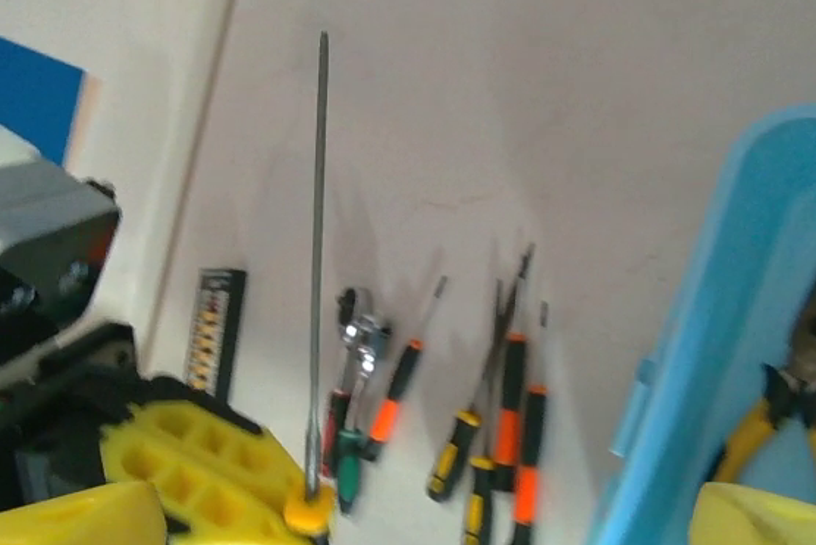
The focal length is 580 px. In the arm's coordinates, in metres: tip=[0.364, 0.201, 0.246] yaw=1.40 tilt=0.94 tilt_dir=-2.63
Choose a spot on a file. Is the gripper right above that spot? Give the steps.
File: pixel (320, 218)
Spot straight below the gripper: (749, 460)
Error right in the image ≈ -0.324 m
Error up in the image ≈ 0.198 m
Image right, in the arm's axes = (cos(yaw), sin(yaw)) = (cos(1.40), sin(1.40)) = (0.170, 0.985)
Image up, in the arm's axes = (-sin(yaw), cos(yaw)) = (-0.985, 0.170)
Move = error right × image right + error up × image up = -0.324 × (0.170, 0.985) + 0.198 × (-0.985, 0.170) = (-0.250, -0.285) m
Goal = tip + move = (0.364, 0.201) + (-0.250, -0.285) = (0.114, -0.084) m
Distance to move = √((-0.250)² + (-0.285)²) = 0.379 m
Lined up (within 0.02 m)? 0.379 ≥ 0.02, so no
